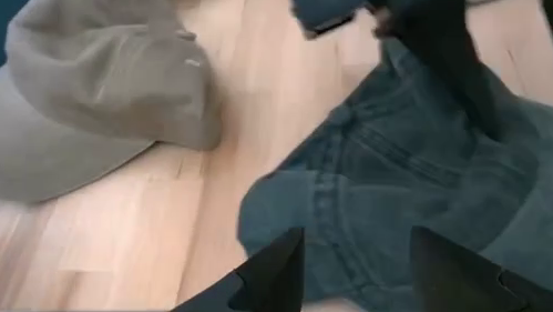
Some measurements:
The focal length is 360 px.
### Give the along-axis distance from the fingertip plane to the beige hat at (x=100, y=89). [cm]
13.0 cm.

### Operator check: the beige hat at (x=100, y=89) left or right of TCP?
Left.

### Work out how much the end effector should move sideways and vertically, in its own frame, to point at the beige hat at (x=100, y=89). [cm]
Left by 15.1 cm and up by 3.4 cm.

